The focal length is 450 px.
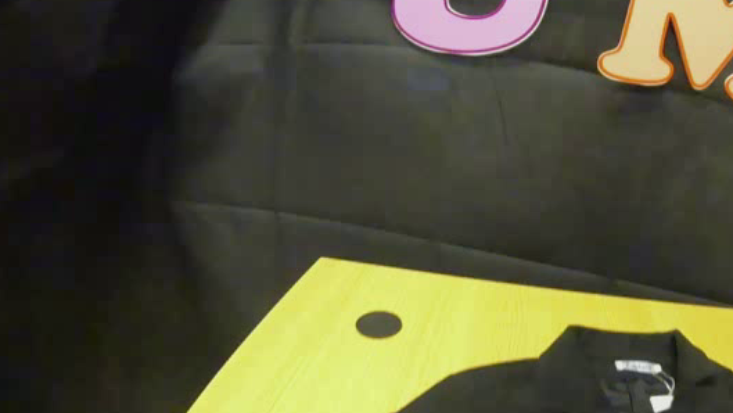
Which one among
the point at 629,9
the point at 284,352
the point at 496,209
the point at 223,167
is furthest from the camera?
the point at 223,167

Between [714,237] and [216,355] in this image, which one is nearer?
[714,237]

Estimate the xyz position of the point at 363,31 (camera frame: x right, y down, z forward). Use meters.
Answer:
(-0.033, -0.329, 0.697)

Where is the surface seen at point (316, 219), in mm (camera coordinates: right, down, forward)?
(-93, 25, 810)

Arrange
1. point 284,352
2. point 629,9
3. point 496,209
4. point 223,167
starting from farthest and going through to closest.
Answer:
point 223,167 → point 496,209 → point 629,9 → point 284,352

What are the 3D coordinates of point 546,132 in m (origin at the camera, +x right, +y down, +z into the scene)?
(0.264, -0.133, 0.619)

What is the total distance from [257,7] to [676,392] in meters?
0.953

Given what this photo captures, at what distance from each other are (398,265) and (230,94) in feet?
1.600

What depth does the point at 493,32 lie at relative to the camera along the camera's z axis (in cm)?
61.7

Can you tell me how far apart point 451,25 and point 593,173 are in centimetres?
35.4

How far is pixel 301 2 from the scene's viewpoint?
0.735 m

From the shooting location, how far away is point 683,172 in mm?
535

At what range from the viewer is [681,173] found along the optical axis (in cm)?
53.8

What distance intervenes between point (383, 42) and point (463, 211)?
34.8cm

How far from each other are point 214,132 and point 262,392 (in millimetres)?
599

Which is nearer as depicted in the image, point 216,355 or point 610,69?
point 610,69

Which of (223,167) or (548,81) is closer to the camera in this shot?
(548,81)

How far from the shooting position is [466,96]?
0.657m

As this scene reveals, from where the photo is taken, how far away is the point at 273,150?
2.613 ft

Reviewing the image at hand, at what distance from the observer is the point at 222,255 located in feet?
2.897

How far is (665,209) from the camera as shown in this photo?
1.840 feet

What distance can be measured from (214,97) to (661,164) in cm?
80.7

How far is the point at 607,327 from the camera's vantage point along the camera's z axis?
1.451 ft
